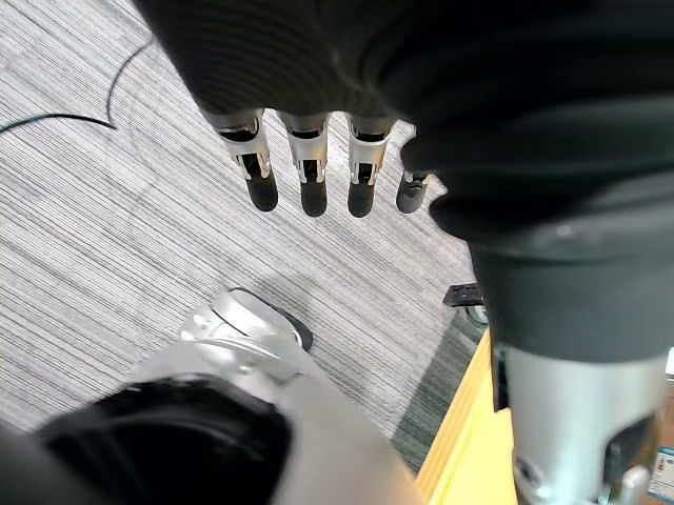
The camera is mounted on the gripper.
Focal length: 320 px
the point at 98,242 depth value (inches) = 20.6
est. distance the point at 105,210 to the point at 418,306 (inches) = 24.4
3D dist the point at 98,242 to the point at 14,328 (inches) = 6.7
